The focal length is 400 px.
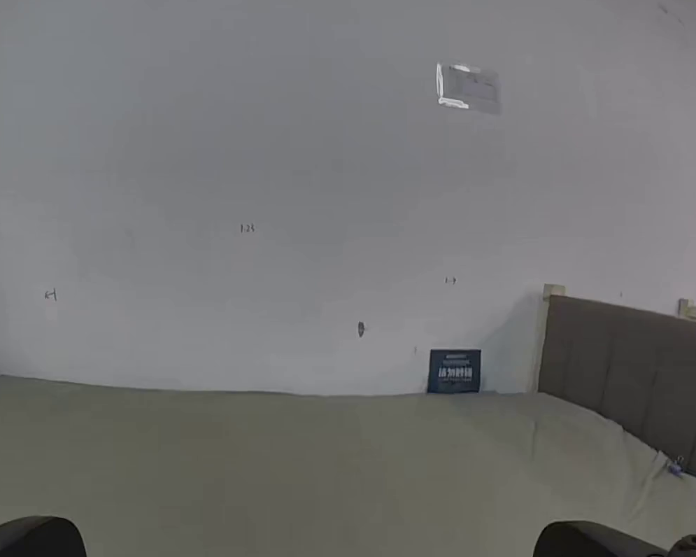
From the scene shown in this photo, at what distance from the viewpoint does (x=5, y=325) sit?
993 millimetres

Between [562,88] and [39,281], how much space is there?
1918 millimetres

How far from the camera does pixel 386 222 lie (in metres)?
1.173

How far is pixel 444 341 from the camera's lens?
121.7cm

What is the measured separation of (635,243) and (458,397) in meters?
0.981

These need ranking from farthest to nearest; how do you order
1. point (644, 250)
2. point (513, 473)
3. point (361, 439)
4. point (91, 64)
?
1. point (644, 250)
2. point (91, 64)
3. point (361, 439)
4. point (513, 473)

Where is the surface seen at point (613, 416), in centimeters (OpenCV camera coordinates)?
(64.4, 30.6, 78.1)

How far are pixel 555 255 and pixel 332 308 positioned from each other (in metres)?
0.787

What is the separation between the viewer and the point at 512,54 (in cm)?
121.8

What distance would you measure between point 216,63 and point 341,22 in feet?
1.360

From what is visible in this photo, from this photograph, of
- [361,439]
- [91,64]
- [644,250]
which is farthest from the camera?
[644,250]

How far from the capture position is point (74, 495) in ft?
1.481

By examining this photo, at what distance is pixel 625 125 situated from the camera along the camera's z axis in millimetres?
1302

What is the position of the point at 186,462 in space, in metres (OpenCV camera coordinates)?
(-0.292, 0.331, 0.626)

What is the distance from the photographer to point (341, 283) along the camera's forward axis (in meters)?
1.160

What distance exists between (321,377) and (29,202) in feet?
3.633

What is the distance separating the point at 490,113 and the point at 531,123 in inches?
6.34

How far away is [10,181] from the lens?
0.981 metres

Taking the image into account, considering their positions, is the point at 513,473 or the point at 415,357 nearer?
the point at 513,473

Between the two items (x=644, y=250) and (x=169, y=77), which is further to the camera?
(x=644, y=250)

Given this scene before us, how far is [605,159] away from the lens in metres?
1.289

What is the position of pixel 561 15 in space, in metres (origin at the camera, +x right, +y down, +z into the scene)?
(0.866, -1.078, 1.247)

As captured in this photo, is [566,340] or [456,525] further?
[566,340]
